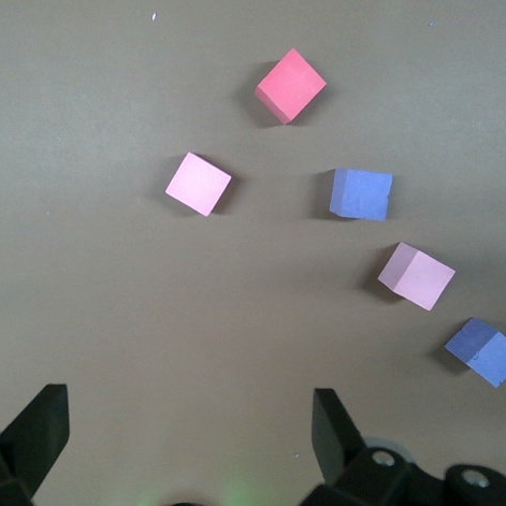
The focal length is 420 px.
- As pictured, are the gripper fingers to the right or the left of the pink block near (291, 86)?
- left
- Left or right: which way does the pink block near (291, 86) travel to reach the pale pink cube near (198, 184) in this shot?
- left
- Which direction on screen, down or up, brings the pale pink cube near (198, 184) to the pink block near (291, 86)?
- up
